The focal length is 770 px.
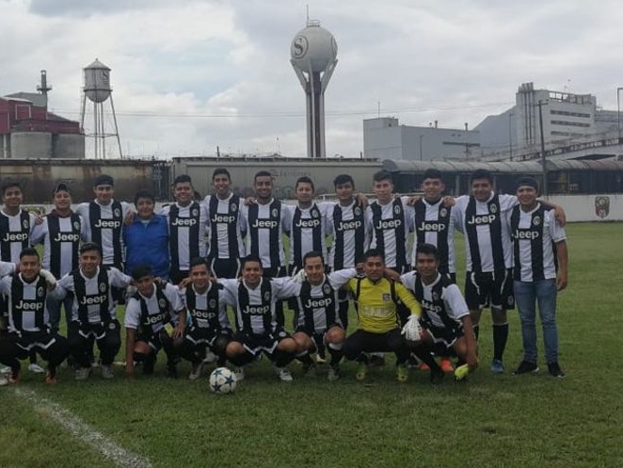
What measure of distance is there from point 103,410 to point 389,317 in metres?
2.63

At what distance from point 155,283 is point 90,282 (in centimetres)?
60

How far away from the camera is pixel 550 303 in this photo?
7067mm

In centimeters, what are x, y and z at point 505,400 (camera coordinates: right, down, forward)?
(149, 129, 623)

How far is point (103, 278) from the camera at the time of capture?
7.04m

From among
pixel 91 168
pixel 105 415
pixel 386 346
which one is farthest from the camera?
pixel 91 168

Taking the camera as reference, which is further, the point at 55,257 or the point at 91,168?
the point at 91,168

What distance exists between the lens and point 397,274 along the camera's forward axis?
284 inches

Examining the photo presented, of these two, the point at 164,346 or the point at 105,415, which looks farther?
the point at 164,346

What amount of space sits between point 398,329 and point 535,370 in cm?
132

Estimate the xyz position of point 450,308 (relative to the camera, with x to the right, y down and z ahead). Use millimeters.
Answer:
(1207, 651, 6994)

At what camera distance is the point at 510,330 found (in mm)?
9677

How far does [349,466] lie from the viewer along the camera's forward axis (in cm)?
461

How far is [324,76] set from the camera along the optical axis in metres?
58.2

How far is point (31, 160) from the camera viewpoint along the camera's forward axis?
1162 inches

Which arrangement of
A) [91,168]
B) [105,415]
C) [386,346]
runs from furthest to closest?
[91,168] → [386,346] → [105,415]

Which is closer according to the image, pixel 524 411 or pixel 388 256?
pixel 524 411

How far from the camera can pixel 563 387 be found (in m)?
6.67

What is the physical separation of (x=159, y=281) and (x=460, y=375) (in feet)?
9.31

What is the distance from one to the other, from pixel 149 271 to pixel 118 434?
2141 mm

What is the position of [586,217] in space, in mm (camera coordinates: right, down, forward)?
(14244, -919, 42028)

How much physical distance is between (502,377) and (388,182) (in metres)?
2.08

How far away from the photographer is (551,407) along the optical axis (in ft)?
19.8
